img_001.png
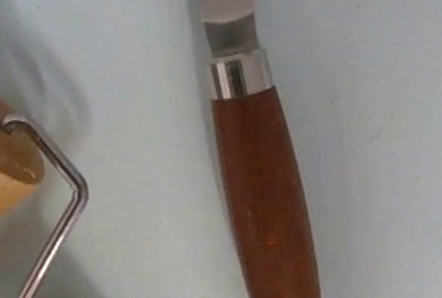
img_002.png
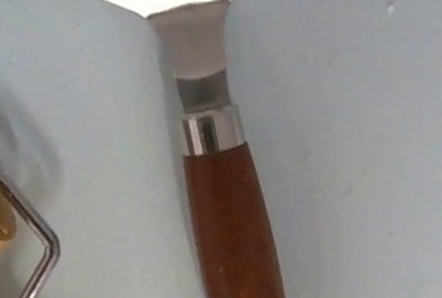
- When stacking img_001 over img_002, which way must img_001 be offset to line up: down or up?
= down
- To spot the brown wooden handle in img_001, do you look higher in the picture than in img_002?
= yes
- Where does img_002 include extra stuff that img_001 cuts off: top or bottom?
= top
